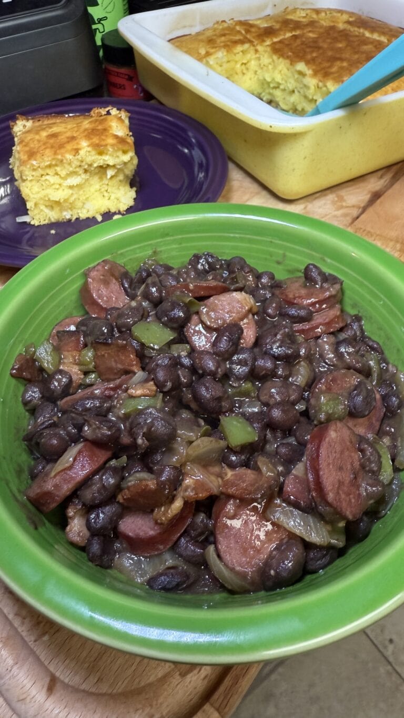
Operator: the bacon piece at 226,309 or the diced onion at 299,523 nearer to camera
Robot: diced onion
Operator: How wide should I open the fingers to get around the cornbread square at 74,164? [millimetres] Leave out the unit.
Robot: 66
Operator: What's the minimum gripper opening that fits around the bacon piece at 226,309? [millimetres] Leave out the unit.
Robot: 13
Operator: Report the longest visible dimension of the bacon piece at 226,309. [millimetres] Leave out the unit.
Robot: 26
Operator: Whats the length of the sliced sausage at 336,469
[millimetres] Leave out the unit.
Robot: 39
Operator: Of the cornbread square at 74,164 and the spice jar at 121,68, which one is farther from the camera?
Robot: spice jar
